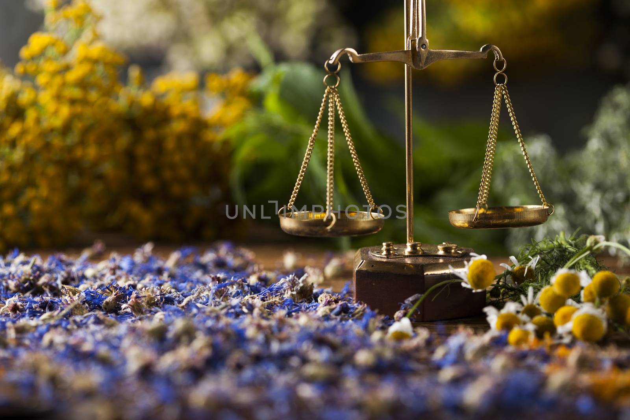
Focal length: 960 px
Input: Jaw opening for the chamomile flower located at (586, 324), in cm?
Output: That'd be about 1.5 centimetres.
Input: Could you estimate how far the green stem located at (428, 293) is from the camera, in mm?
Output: Around 325 millimetres.
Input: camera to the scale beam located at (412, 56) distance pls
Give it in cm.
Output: Looks like 33.9 centimetres.
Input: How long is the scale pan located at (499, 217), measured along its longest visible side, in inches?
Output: close to 1.4 inches
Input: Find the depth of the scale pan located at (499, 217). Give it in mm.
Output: That's 336 millimetres.
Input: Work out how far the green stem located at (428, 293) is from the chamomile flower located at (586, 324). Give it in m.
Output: My estimate is 0.055 metres.
